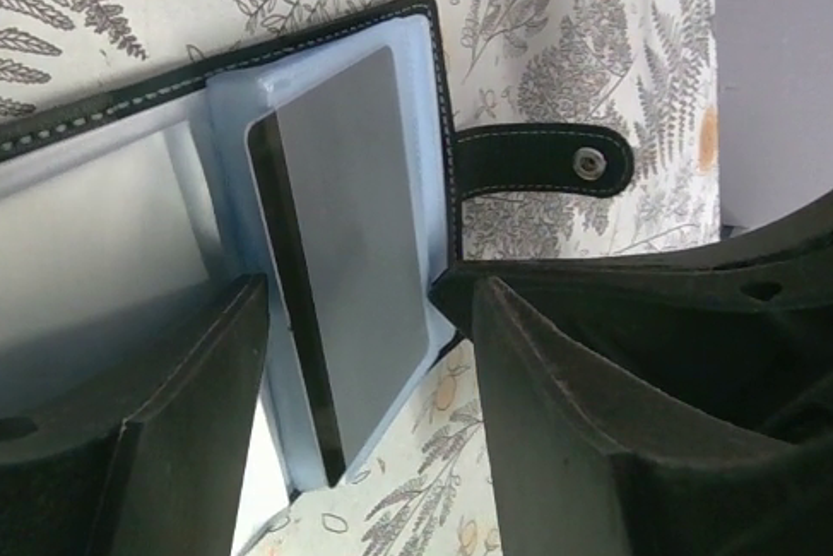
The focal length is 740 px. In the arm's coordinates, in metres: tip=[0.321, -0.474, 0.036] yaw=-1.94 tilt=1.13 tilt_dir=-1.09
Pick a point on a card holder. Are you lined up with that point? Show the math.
Card holder: at (98, 207)
Spot straight below the gripper: (320, 277)
Gap right in the picture ≈ -0.047 m
Gap up in the picture ≈ 0.019 m
Picture right, in the arm's axes = (cos(yaw), sin(yaw)) = (cos(-1.94), sin(-1.94)) = (-0.361, -0.933)
Picture up, in the arm's axes = (-sin(yaw), cos(yaw)) = (0.933, -0.361)
Move = gap right × picture right + gap up × picture up = -0.047 × (-0.361, -0.933) + 0.019 × (0.933, -0.361) = (0.035, 0.037) m
Goal = tip + move = (0.321, -0.474) + (0.035, 0.037) = (0.356, -0.437) m
Distance to move = √(0.035² + 0.037²) = 0.051 m
Lined up (within 0.02 m)? 0.051 ≥ 0.02, so no
